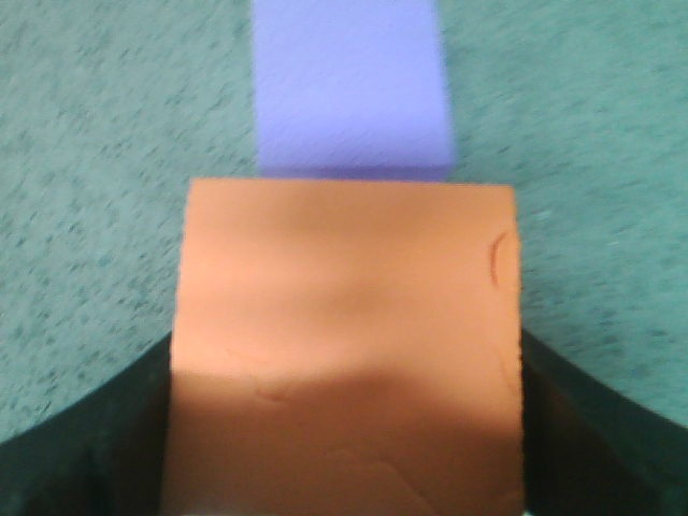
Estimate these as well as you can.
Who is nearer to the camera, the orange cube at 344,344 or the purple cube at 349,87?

The orange cube is the nearer one.

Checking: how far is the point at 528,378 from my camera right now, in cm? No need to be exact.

Looks like 9 centimeters.

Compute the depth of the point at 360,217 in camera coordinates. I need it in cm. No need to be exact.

It's 9 centimeters away.

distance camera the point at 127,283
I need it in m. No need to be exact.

0.21 meters from the camera.

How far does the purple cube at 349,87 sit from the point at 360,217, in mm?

Roughly 87 millimeters.

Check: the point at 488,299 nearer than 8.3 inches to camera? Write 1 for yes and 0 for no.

1

